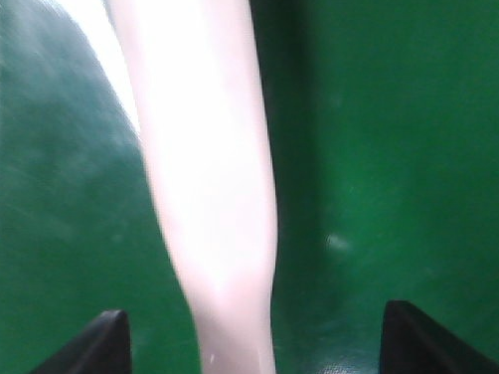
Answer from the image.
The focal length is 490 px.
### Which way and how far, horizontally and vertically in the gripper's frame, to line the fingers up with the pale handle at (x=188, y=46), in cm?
1.8 centimetres to the left; 6.7 centimetres up

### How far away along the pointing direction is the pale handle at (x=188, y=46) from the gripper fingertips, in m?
0.051 metres

